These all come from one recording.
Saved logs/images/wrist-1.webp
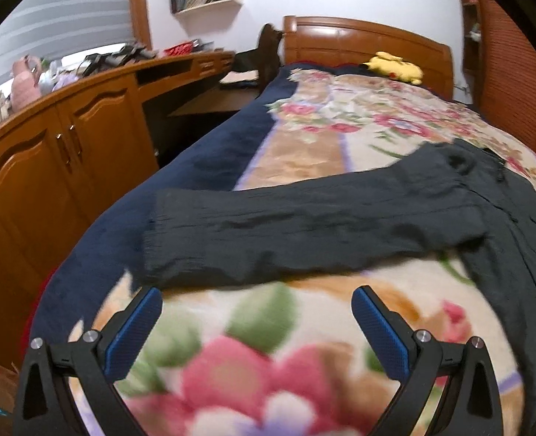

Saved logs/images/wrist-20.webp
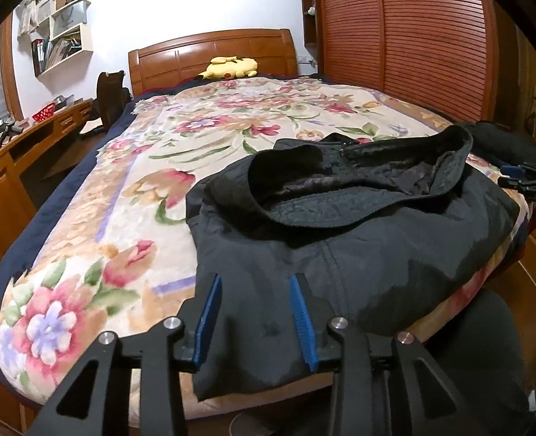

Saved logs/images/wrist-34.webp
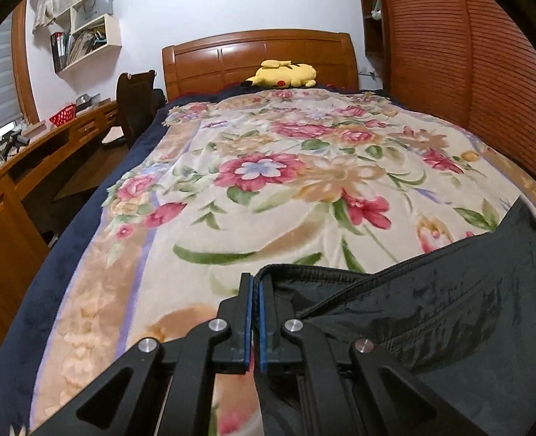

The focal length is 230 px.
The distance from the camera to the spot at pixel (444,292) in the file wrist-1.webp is 15.7 centimetres.
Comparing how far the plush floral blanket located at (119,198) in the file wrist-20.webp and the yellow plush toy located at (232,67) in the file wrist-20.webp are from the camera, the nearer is the plush floral blanket.
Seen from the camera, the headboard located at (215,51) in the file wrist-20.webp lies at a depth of 150.3 centimetres.
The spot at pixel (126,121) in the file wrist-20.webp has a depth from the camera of 99.3 centimetres.
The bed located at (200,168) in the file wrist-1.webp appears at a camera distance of 32.6 centimetres.
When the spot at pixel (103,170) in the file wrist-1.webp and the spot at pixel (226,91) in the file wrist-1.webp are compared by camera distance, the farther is the spot at pixel (226,91) in the file wrist-1.webp.
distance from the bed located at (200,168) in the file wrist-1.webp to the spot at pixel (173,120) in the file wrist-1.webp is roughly 93.1 centimetres
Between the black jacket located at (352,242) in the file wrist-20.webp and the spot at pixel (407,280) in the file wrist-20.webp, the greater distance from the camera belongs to the black jacket located at (352,242) in the file wrist-20.webp.
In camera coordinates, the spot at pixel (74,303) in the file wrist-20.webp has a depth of 18.6 centimetres.
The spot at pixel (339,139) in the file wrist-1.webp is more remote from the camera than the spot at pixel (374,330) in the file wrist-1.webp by 34.8 centimetres.
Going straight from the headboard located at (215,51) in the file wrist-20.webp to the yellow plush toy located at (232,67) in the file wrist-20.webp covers 30.4 centimetres.
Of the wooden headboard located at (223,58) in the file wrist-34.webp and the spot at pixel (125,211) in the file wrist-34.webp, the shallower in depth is the spot at pixel (125,211) in the file wrist-34.webp.
